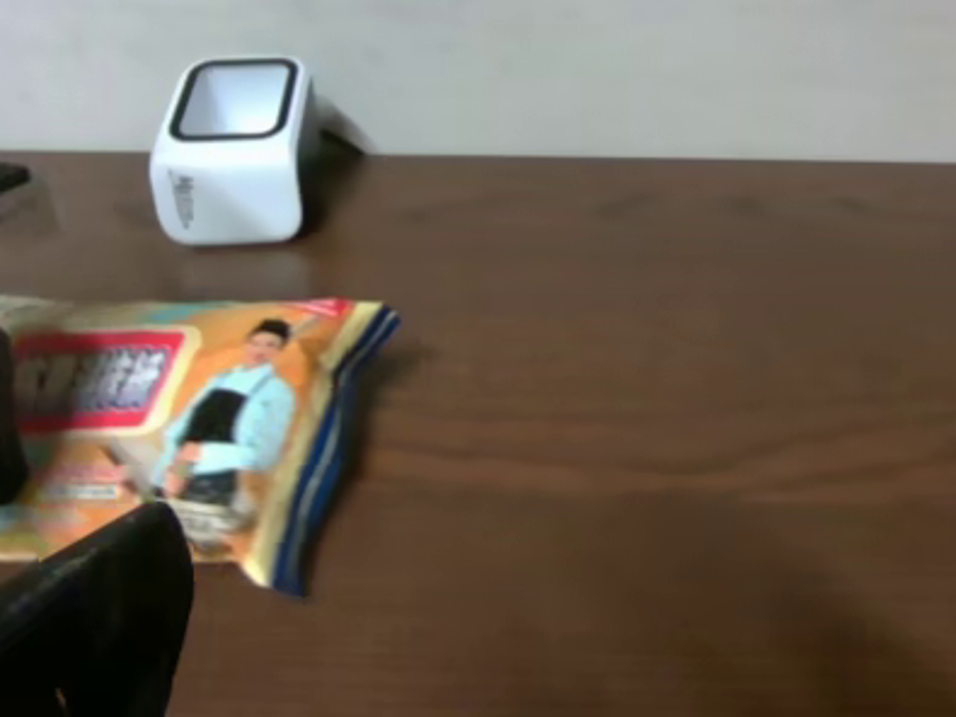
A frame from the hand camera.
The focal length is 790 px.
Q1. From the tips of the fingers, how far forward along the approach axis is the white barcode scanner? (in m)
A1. 0.39 m

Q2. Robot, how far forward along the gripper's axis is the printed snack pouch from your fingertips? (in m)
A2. 0.18 m

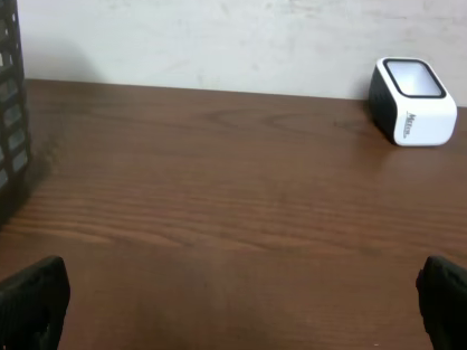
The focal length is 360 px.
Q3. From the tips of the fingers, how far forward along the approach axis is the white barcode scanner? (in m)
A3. 0.38 m

